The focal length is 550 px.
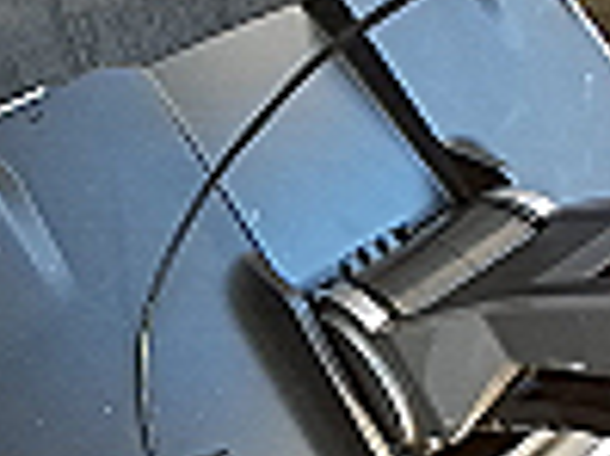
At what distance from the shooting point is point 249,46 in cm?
49.5

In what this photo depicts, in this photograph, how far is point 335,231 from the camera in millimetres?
468

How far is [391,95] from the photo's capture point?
501 mm

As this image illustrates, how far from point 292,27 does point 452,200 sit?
0.21 m

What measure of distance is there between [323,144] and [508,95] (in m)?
0.18

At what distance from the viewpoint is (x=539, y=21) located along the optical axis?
0.55m

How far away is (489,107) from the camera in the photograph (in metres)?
0.51

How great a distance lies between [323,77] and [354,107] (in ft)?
0.13

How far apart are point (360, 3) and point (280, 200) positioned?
0.652 feet

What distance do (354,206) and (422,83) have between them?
12.9 cm

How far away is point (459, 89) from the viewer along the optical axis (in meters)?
0.51

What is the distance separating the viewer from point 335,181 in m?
0.48

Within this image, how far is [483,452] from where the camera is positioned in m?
0.41

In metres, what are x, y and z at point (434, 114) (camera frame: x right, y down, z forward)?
(0.115, -0.101, 0.494)

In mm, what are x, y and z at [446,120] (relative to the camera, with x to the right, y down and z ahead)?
(126, -95, 495)

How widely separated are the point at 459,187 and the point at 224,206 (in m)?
0.21

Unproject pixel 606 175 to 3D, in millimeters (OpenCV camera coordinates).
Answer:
(284, -49, 522)

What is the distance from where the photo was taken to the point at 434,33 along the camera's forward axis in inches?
20.32
